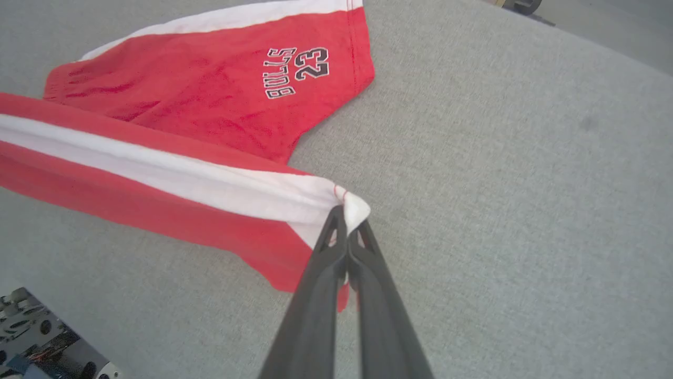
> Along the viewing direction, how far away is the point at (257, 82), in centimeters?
23.3 centimeters.
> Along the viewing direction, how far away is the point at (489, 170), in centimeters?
21.2 centimeters.
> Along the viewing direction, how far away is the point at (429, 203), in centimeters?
21.1 centimeters.
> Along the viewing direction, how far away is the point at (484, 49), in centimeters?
24.6 centimeters.
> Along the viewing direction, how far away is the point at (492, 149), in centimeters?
21.5 centimeters.
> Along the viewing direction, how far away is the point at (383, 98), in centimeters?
23.1 centimeters.
